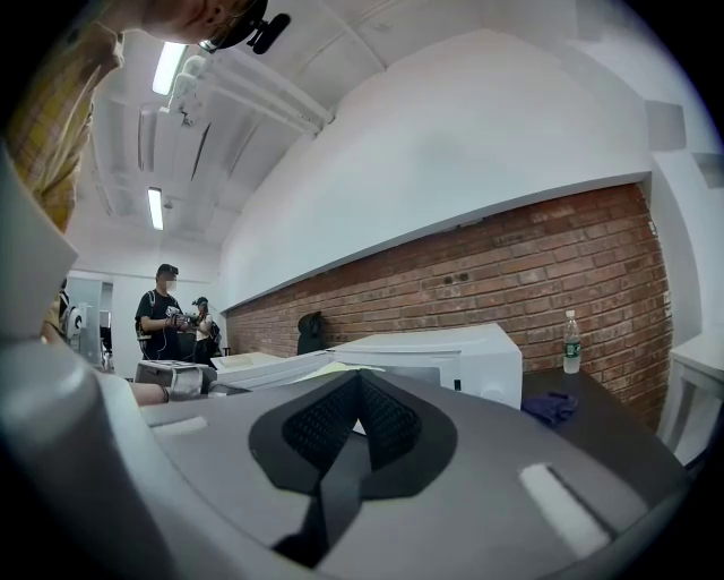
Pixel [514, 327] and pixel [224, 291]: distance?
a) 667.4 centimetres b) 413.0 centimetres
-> b)
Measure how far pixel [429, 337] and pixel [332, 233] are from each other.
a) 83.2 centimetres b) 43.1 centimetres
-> a)
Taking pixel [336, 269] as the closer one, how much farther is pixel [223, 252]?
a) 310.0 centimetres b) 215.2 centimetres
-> b)
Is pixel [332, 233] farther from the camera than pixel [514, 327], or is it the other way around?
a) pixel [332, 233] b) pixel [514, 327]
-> a)
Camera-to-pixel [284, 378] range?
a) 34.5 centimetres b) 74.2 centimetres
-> a)
